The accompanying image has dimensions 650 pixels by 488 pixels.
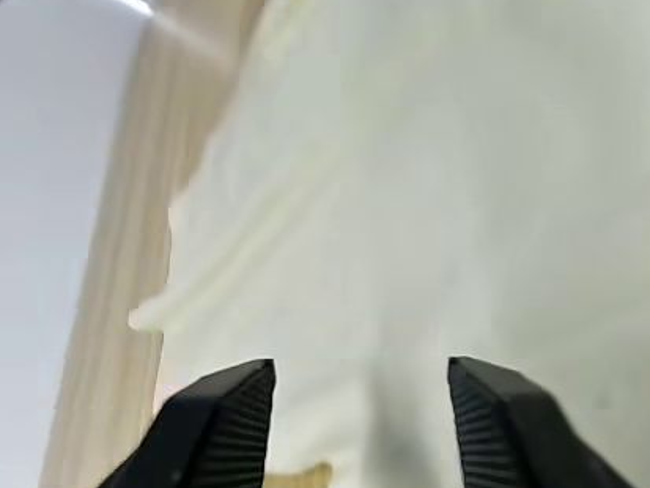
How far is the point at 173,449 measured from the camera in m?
0.062

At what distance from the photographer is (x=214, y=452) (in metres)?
0.064

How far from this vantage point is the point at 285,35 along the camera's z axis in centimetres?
34.8

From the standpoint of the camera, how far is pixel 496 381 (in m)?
0.075

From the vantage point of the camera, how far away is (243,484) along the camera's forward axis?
73mm
